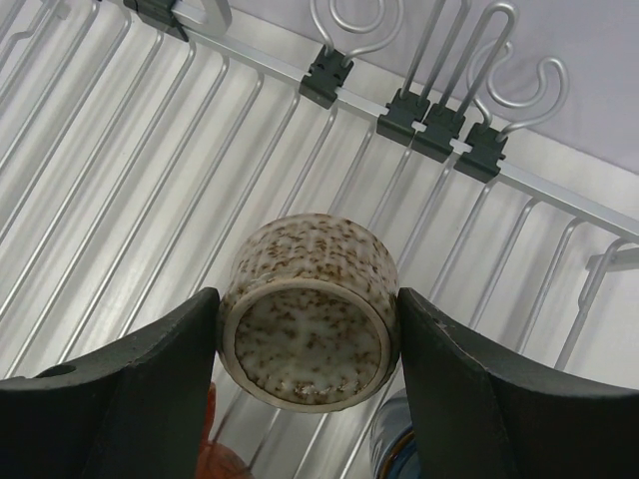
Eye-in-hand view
For the beige speckled cup located at (x=311, y=319), the width is 6 cm.
A straight line from the dish rack located at (x=121, y=170) to the beige speckled cup located at (x=311, y=319) would be 20 cm long.
Relative to the camera, the dish rack located at (x=121, y=170) sits at a depth of 27 cm.
